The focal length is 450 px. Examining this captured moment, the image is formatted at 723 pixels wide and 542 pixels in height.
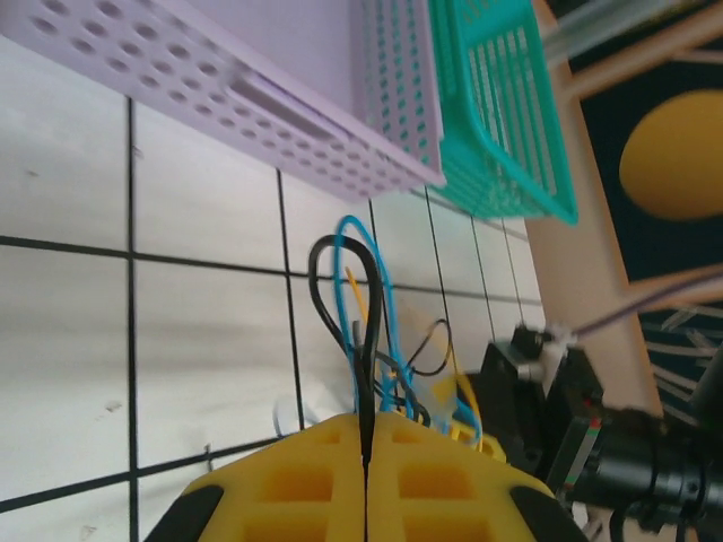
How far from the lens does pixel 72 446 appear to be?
17.9cm

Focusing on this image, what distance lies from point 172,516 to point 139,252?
0.187 m

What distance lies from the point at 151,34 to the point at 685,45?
74.1 centimetres

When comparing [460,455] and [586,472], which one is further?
[586,472]

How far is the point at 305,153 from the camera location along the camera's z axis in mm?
280

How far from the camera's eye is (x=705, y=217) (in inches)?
23.45

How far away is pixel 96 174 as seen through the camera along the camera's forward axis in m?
0.212

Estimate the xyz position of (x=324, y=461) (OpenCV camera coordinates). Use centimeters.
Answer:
(-0.6, 3.0, 7.1)

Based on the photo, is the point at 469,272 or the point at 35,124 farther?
the point at 469,272

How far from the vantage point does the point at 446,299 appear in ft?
1.455

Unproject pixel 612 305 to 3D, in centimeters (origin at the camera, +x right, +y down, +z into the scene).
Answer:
(37.5, 4.7, 65.6)

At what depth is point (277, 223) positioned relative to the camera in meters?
0.295

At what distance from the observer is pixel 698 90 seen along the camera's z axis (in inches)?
24.20

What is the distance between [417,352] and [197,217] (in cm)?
21.4

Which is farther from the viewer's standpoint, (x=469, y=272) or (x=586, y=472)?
(x=469, y=272)

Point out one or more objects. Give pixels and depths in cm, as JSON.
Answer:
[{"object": "lavender wall", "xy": [227, 102], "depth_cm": 23.3}]

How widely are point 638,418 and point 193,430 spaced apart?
23.9 centimetres

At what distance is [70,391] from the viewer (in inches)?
7.21
